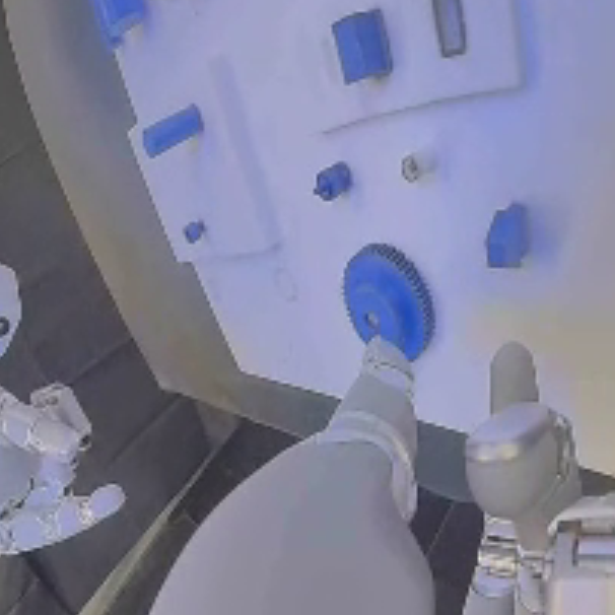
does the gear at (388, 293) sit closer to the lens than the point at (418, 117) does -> No.
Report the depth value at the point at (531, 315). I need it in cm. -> 17.9 centimetres.
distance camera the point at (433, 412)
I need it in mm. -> 259 millimetres.
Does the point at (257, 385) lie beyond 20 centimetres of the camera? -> Yes.
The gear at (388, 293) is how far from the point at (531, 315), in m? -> 0.077 metres.
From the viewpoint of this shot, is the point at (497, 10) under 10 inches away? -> Yes.
